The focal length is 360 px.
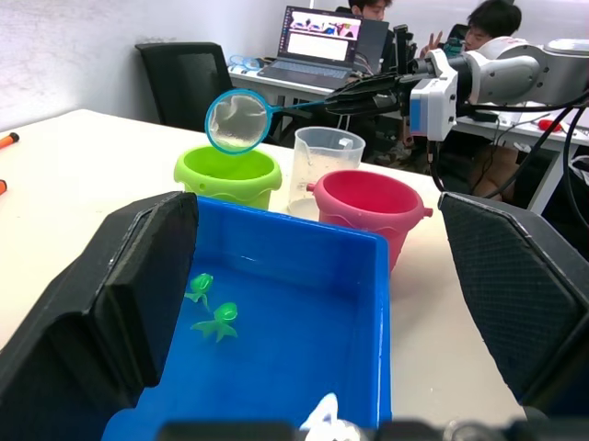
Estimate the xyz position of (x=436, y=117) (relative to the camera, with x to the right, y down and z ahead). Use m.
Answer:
(0.128, -0.093, 0.321)

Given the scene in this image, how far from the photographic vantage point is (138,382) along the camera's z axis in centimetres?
6.8

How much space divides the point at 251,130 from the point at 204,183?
0.304ft

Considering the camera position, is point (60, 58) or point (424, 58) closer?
point (424, 58)

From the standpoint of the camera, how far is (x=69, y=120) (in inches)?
27.78

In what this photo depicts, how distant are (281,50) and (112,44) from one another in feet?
2.600

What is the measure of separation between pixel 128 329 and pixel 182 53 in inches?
44.24

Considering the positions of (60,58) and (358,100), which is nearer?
(358,100)

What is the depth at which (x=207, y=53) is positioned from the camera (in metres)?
1.145

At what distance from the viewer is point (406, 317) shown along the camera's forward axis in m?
0.343

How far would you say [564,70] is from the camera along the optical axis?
336 mm

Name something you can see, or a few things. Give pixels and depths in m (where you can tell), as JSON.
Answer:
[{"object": "clear cup", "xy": [325, 165]}, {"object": "black chair", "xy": [189, 79], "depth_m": 1.058}, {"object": "laptop", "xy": [322, 36], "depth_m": 1.422}]

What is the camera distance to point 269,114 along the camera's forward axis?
0.386 m

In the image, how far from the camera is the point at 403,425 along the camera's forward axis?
4.4cm

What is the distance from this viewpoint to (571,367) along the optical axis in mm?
59

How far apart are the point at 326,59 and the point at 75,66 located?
3.176ft

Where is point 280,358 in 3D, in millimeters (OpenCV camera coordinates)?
(-10, 102, 265)

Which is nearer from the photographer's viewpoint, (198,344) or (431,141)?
(198,344)
